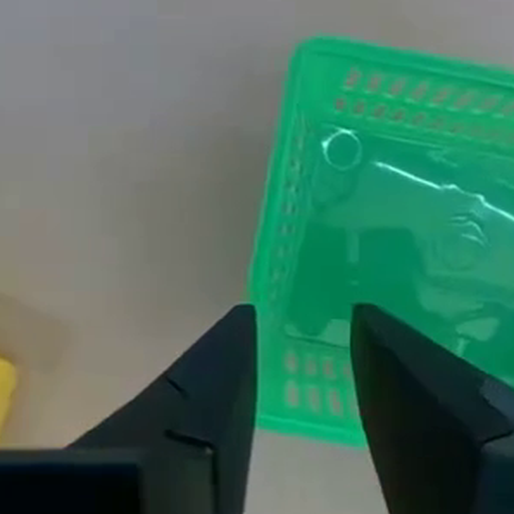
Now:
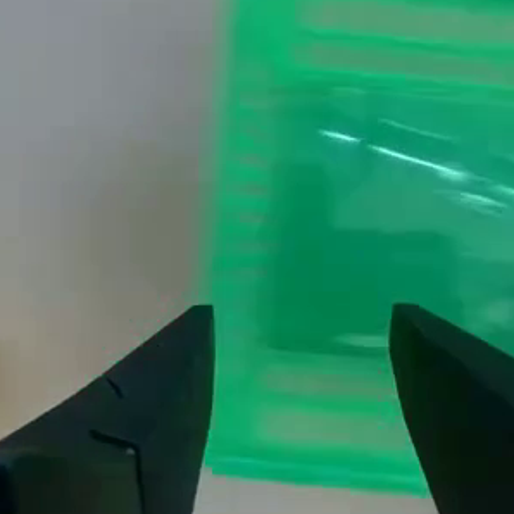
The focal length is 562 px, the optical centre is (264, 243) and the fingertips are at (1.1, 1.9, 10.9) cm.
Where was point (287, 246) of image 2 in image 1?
[305, 251]
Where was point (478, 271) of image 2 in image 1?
[464, 287]
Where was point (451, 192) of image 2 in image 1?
[450, 219]
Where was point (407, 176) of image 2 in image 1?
[415, 204]
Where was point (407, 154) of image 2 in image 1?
[417, 187]
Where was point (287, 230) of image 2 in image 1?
[306, 238]
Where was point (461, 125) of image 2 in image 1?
[462, 168]
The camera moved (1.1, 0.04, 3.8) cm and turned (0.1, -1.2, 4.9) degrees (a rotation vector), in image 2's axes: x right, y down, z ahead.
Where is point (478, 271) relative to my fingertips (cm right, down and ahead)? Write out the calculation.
In image 1: (464, 287)
Lens distortion: small
With the camera's turn undone = (464, 287) rotated by (-0.1, 1.2, -4.9) degrees = (480, 270)
Disparity in x = 480 - 478 = 2 px, too small to triangulate
Depth by eye: about 16.7 cm
Right of the camera = (x - centre x) * depth / focal length = (478 - 264) * 16.7 / 562 = 6.4 cm
Down from the camera = (y - centre y) * depth / focal length = (271 - 243) * 16.7 / 562 = 0.8 cm
From the fingertips = (right, down, depth) - fingertips = (6.4, 0.8, 16.7) - (1.1, 1.9, 10.9) = (5.3, -1.1, 5.8) cm
If I closed now, would that point be between the fingertips? no
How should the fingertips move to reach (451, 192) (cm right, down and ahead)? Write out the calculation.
In image 1: (450, 219)
Lens distortion: small
With the camera's turn undone = (450, 219) rotated by (-0.1, 1.2, -4.9) degrees = (460, 203)
Disparity in y = 203 - 192 = 11 px
Pixels from centre = 203 - 243 = -40 px
Depth = (focal length * move down - pixels from centre * move ahead) / disparity = (562 * 0.04 - (-40) * 3.8) / 11 = (22.48 - (-152)) / 11 = 174.48 / 11 = 15.9 cm
Right of the camera = (x - centre x) * depth / focal length = (451 - 264) * 15.9 / 562 = 5.3 cm
Down from the camera = (y - centre y) * depth / focal length = (192 - 243) * 15.9 / 562 = -1.4 cm
From the fingertips = (right, down, depth) - fingertips = (5.3, -1.4, 15.9) - (1.1, 1.9, 10.9) = (4.2, -3.3, 5.0) cm
If I closed now, would that point be between the fingertips? no
